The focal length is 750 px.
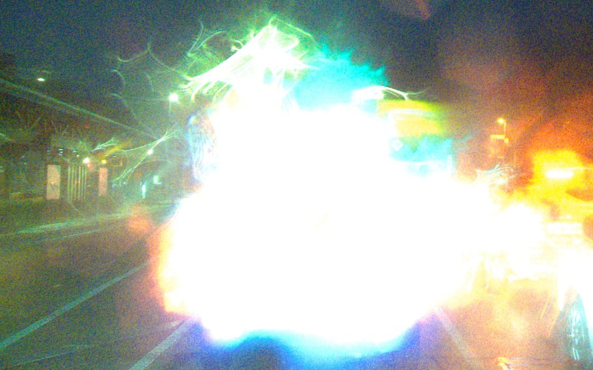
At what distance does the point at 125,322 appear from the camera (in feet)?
27.3

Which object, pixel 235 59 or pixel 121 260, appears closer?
pixel 121 260

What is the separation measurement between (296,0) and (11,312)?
5.42 meters

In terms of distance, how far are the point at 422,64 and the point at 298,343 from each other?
4513 cm

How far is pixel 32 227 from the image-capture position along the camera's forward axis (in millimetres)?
23497

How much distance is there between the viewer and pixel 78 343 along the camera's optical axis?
24.0 ft

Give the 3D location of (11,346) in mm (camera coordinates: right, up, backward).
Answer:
(-2622, -1425, -7212)

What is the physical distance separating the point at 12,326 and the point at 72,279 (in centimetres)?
433

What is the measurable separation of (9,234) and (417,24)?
3343cm

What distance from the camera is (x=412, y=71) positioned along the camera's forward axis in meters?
49.2

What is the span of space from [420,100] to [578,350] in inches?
1744

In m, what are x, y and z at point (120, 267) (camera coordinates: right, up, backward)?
(-3.12, -1.41, -13.68)

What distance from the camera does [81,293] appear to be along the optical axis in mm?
10328

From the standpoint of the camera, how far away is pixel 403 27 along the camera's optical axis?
160 feet

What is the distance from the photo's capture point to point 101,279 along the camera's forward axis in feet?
39.0

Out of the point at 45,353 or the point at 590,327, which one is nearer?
the point at 590,327

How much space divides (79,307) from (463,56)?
139 ft

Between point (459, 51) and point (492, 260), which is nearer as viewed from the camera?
point (492, 260)

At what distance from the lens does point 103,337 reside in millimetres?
7549

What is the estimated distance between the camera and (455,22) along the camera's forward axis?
1899 inches

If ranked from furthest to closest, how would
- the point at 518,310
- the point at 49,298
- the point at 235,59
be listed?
the point at 235,59, the point at 49,298, the point at 518,310

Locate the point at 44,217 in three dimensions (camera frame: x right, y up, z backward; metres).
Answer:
(-8.32, -1.00, -25.68)

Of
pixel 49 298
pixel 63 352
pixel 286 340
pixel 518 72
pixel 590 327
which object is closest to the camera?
pixel 286 340
